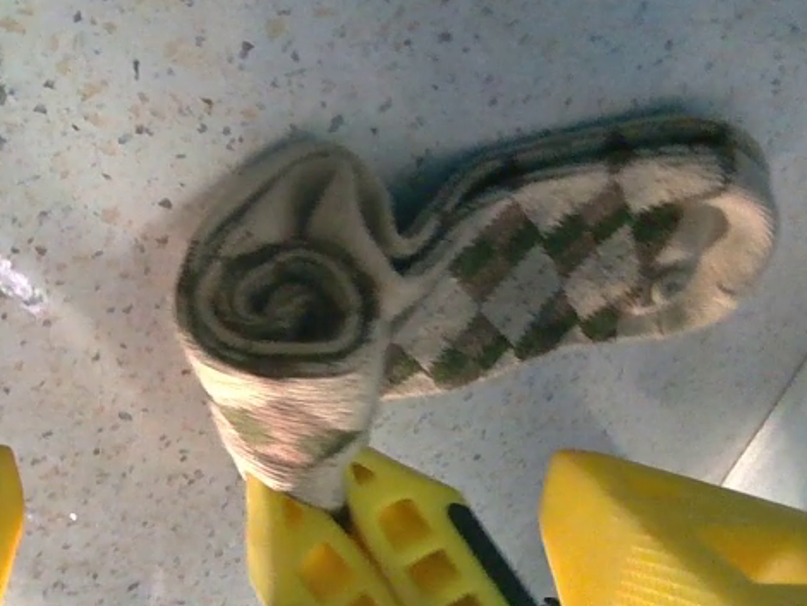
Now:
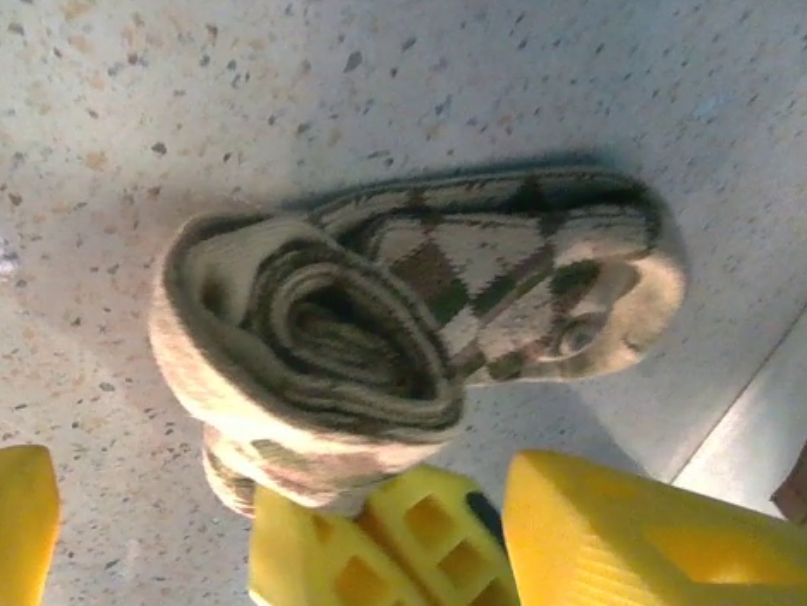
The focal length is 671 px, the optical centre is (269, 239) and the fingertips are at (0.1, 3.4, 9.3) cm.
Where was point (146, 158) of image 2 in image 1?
[154, 212]
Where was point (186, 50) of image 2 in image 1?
[185, 120]
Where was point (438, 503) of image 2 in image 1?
[415, 508]
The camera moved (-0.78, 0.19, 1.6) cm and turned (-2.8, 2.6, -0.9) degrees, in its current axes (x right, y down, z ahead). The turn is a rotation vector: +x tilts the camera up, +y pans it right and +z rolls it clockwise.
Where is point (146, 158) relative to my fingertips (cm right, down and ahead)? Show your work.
Same point in image 1: (154, 212)
Lens distortion: small
Without the rotation = (154, 212) rotated by (2.8, -2.6, 0.9) degrees = (123, 177)
Parallax in x = 123 − 146 = -23 px
Pixels from centre = 123 − 269 = -146 px
Depth = (focal length × move right − pixels from centre × move ahead) / parallax = (671 × (-0.78) − (-146) × 1.6) / (-23) = (-523.38 − (-233.6)) / (-23) = -289.78 / (-23) = 12.6 cm
Right of the camera = (x − centre x) × depth / focal length = (146 − 269) × 12.6 / 671 = -2.3 cm
Down from the camera = (y − centre y) × depth / focal length = (158 − 239) × 12.6 / 671 = -1.5 cm
From the fingertips = (right, down, depth) − fingertips = (-2.3, -1.5, 12.6) − (0.1, 3.4, 9.3) = (-2.4, -4.9, 3.3) cm
Is that point where the fingertips would close? no
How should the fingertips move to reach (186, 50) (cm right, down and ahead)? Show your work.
Same point in image 1: (185, 120)
Lens distortion: small
Without the rotation = (185, 120) rotated by (2.8, -2.6, 0.9) degrees = (155, 83)
Parallax in y = 83 − 50 = 33 px
Pixels from centre = 83 − 239 = -156 px
Depth = (focal length × move down − pixels from centre × move ahead) / parallax = (671 × 0.19 − (-156) × 1.6) / 33 = (127.49 − (-249.6)) / 33 = 377.09 / 33 = 11.4 cm
Right of the camera = (x − centre x) × depth / focal length = (186 − 269) × 11.4 / 671 = -1.4 cm
Down from the camera = (y − centre y) × depth / focal length = (50 − 239) × 11.4 / 671 = -3.2 cm
From the fingertips = (right, down, depth) − fingertips = (-1.4, -3.2, 11.4) − (0.1, 3.4, 9.3) = (-1.5, -6.6, 2.1) cm
Is that point where the fingertips would close? no
